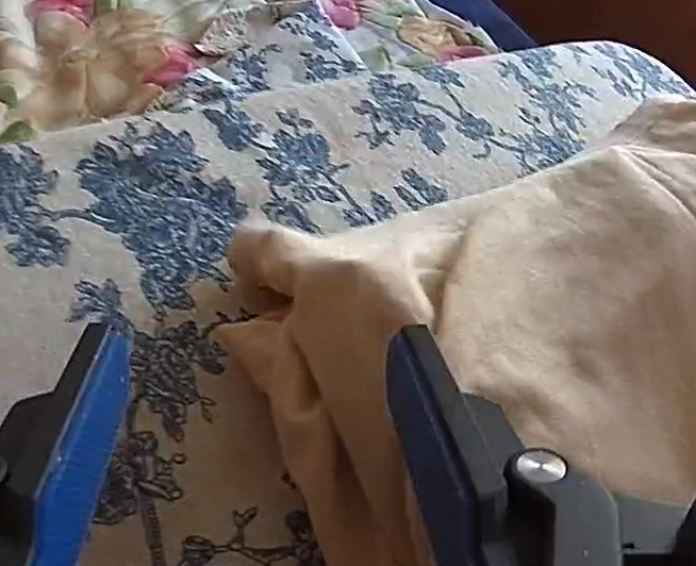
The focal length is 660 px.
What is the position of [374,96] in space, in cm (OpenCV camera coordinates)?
(1.1, -7.6, 26.0)

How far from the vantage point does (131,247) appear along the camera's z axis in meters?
0.19

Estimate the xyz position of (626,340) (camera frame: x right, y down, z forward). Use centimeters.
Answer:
(7.9, 1.9, 17.4)

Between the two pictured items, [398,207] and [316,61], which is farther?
[316,61]

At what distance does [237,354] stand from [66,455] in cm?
9.6

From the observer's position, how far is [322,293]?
161mm

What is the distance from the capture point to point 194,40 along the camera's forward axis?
0.69 meters

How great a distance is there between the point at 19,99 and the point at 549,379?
562 millimetres

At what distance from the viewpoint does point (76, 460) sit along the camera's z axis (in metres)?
0.08

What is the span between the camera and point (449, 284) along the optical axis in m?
0.17

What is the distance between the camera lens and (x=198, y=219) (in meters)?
0.20

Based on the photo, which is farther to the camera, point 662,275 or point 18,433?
point 662,275

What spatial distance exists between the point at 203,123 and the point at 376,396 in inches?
5.01

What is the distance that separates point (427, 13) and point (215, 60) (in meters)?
0.36

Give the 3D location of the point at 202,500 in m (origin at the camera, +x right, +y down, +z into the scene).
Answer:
(-0.034, 0.055, 0.153)

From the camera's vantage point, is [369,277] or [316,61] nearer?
[369,277]

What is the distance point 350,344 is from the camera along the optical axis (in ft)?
0.51

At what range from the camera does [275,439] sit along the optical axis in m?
0.17

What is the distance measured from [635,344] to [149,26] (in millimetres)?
674

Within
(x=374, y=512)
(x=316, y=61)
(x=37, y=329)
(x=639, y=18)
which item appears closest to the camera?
(x=374, y=512)

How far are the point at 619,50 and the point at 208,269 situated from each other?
0.30 meters

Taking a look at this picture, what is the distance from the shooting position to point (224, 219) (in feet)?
0.67

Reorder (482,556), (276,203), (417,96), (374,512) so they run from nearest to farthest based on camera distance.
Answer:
1. (482,556)
2. (374,512)
3. (276,203)
4. (417,96)
